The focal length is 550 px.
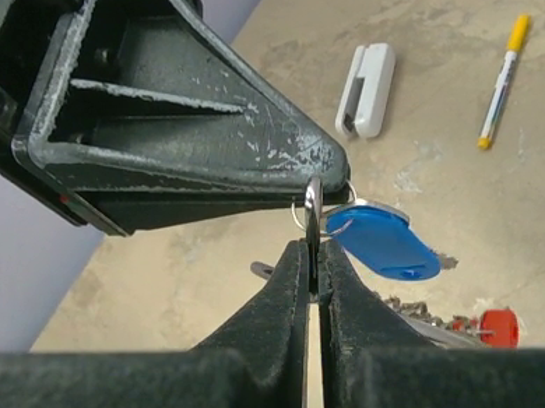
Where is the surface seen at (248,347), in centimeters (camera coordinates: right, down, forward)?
(-0.3, 2.0, 7.7)

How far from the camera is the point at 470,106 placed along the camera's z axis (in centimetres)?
49.8

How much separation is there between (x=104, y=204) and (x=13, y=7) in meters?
0.06

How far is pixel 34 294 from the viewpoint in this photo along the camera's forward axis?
70.4 centimetres

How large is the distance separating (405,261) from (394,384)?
0.14m

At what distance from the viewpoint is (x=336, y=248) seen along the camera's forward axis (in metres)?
0.13

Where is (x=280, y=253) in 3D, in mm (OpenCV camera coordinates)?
(8, 49, 548)

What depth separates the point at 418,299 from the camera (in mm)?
448

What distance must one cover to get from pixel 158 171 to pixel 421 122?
1.374 ft

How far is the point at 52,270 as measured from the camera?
2.323 ft

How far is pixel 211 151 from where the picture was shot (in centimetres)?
15.3

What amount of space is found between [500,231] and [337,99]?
0.24 m

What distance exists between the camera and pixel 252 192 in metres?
0.15

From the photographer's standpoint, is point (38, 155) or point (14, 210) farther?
point (14, 210)

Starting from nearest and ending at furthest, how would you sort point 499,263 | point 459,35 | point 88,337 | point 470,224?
point 499,263 → point 470,224 → point 459,35 → point 88,337

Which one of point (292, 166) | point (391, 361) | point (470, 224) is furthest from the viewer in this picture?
point (470, 224)

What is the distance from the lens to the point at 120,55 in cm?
17.4

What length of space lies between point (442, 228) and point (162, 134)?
1.160 feet

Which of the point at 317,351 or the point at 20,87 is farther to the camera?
the point at 20,87

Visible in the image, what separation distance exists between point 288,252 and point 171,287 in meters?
0.50

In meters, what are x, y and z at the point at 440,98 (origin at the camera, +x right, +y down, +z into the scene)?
(0.163, -0.102, 0.519)

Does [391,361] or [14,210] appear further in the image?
[14,210]

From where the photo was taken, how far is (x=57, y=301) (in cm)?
72.8
